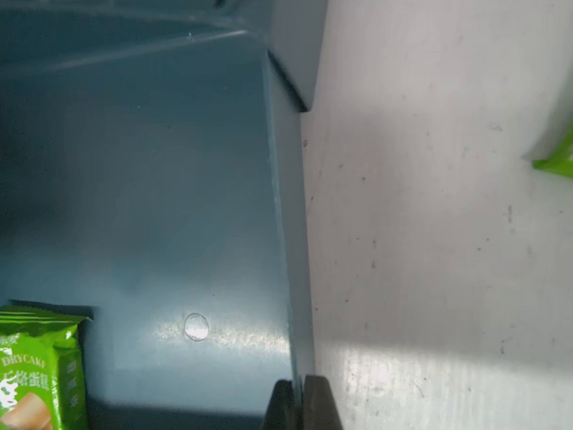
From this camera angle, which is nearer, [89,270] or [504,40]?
[504,40]

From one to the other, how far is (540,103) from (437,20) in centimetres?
4.6

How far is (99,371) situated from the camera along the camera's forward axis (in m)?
0.161

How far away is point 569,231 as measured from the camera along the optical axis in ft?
0.406

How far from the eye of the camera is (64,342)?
0.496ft

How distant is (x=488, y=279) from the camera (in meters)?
0.130

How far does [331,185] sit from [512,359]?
0.092 m

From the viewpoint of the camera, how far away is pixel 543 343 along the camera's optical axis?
129mm

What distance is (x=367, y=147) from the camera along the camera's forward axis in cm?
13.3

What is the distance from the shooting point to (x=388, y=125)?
0.131m

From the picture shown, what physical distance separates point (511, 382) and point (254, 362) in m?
0.101

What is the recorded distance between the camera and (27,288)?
0.163m

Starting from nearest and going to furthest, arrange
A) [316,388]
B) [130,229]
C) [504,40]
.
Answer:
1. [316,388]
2. [504,40]
3. [130,229]

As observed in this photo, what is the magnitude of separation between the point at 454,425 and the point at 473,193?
87 mm

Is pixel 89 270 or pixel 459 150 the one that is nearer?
pixel 459 150

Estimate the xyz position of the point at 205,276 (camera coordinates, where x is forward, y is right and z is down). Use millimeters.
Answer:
(144, -37, 26)

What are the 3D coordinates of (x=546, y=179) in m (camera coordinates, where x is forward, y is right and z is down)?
(0.123, 0.094, -0.012)

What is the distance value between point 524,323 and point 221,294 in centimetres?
11.9

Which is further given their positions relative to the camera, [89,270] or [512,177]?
[89,270]

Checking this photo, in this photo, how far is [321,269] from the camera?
0.142 meters

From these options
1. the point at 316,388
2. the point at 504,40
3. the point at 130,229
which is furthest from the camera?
the point at 130,229

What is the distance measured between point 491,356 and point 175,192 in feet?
0.467

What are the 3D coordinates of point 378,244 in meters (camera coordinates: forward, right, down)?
(0.136, 0.037, 0.011)
